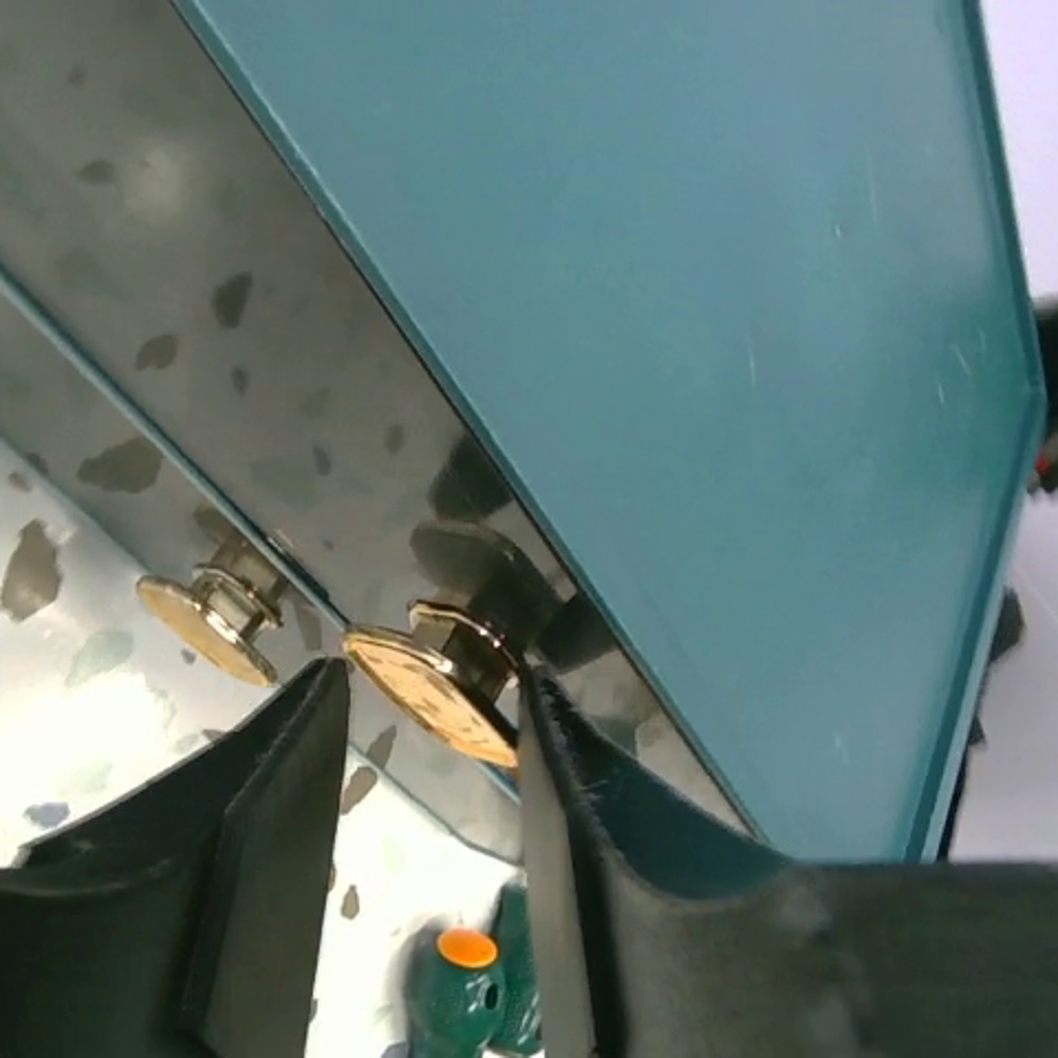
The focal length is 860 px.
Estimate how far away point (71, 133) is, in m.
0.094
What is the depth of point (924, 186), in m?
0.219
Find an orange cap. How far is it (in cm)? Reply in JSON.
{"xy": [470, 948], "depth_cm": 31.1}
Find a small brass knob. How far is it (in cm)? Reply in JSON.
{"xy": [234, 594], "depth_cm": 19.3}
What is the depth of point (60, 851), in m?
0.071
